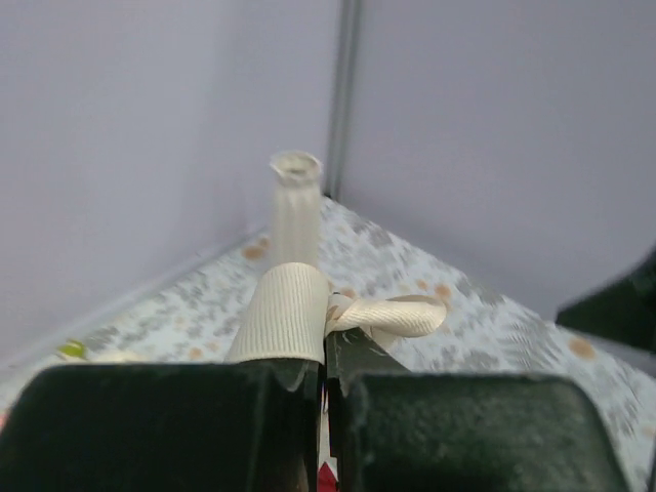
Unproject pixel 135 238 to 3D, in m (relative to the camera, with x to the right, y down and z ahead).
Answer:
(-0.300, -0.018, 0.616)

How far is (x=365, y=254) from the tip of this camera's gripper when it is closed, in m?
0.644

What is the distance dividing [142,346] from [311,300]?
1.893 ft

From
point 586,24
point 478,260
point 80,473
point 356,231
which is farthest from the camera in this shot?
point 356,231

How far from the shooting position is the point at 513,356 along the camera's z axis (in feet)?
2.073

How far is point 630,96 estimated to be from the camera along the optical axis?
1.723ft

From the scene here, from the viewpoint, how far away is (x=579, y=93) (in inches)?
22.07

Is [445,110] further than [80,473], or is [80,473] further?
[445,110]

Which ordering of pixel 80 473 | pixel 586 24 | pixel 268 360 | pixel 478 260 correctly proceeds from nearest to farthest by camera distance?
pixel 80 473 < pixel 268 360 < pixel 586 24 < pixel 478 260

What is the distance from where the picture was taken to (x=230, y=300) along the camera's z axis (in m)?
0.672

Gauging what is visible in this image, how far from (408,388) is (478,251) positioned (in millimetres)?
793

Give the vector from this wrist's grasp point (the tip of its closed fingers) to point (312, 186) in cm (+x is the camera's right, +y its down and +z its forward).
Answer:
(-2.2, -10.8, 40.9)

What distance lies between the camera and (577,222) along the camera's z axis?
0.640 m

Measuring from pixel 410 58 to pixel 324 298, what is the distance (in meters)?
0.703

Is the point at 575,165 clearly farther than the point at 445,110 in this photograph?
No

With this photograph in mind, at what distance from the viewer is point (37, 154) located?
457mm

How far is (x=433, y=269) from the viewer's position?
77.4cm

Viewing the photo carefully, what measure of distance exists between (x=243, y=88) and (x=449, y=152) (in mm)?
376

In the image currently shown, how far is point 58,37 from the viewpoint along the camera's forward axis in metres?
0.420

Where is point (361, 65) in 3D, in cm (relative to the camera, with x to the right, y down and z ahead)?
(6.1, -35.5, 76.4)

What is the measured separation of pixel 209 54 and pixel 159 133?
0.133 m

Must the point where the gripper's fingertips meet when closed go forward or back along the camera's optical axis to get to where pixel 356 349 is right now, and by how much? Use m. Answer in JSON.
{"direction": "back", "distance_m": 0.057}

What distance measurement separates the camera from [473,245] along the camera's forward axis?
0.784 meters

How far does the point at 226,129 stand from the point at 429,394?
670 mm

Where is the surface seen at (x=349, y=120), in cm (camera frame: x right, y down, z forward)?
(4.1, -27.3, 84.3)

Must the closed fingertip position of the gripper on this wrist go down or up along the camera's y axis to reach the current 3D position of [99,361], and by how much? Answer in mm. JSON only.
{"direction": "down", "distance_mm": 140}

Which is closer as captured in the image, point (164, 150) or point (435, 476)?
point (435, 476)
